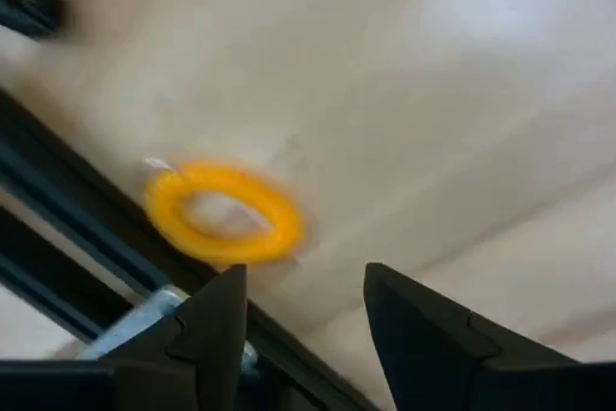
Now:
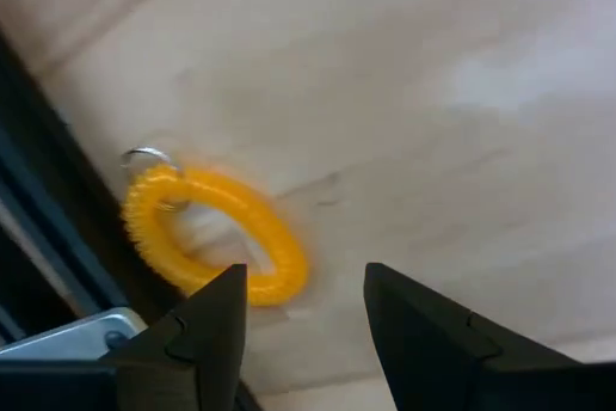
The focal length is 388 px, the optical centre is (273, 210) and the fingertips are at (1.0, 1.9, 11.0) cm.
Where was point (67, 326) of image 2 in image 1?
[129, 312]
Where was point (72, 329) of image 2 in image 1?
[133, 313]
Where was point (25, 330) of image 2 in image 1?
[101, 325]
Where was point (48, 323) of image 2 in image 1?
[116, 314]
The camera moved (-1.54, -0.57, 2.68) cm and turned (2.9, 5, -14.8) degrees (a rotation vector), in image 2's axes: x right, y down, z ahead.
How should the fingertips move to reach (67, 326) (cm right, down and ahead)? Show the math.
Same point in image 1: (129, 312)
Lens distortion: small
With the camera's turn undone = (129, 312) rotated by (-2.9, -5, 14.8) degrees = (62, 291)
Shift in y = 291 − 326 = -35 px
Pixels from centre = 291 − 210 = 81 px
Depth = (focal length × move down − pixels from centre × move ahead) / shift = (388 × (-0.57) − 81 × 2.68) / (-35) = (-221.16 − 217.08) / (-35) = -438.24 / (-35) = 12.5 cm
Right of the camera = (x − centre x) × depth / focal length = (67 − 273) × 12.5 / 388 = -6.6 cm
Down from the camera = (y − centre y) × depth / focal length = (326 − 210) × 12.5 / 388 = 3.7 cm
From the fingertips = (right, down, depth) − fingertips = (-6.6, 3.7, 12.5) − (1.0, 1.9, 11.0) = (-7.6, 1.8, 1.5) cm
Is that point where the fingertips would close? no
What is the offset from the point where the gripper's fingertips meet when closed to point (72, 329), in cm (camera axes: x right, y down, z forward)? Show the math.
Same point in image 1: (133, 313)
Lens distortion: small
With the camera's turn undone = (133, 313) rotated by (-2.9, -5, 14.8) degrees = (66, 293)
Shift in y = 293 − 329 = -36 px
Pixels from centre = 293 − 210 = 83 px
Depth = (focal length × move down − pixels from centre × move ahead) / shift = (388 × (-0.57) − 83 × 2.68) / (-36) = (-221.16 − 222.44) / (-36) = -443.6 / (-36) = 12.3 cm
Right of the camera = (x − centre x) × depth / focal length = (72 − 273) × 12.3 / 388 = -6.4 cm
Down from the camera = (y − centre y) × depth / focal length = (329 − 210) × 12.3 / 388 = 3.8 cm
From the fingertips = (right, down, depth) − fingertips = (-6.4, 3.8, 12.3) − (1.0, 1.9, 11.0) = (-7.4, 1.9, 1.3) cm
Is that point where the fingertips would close? no
